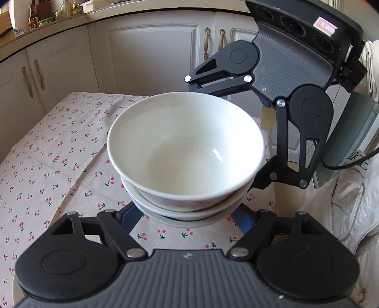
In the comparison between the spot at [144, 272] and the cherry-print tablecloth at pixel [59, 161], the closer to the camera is the spot at [144, 272].
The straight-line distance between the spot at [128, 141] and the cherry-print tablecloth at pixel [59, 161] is 25.0 centimetres.
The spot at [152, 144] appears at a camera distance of 15.3 centimetres.
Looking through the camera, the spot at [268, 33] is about 12.4 centimetres away.
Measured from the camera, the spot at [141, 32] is 61.2 centimetres away.
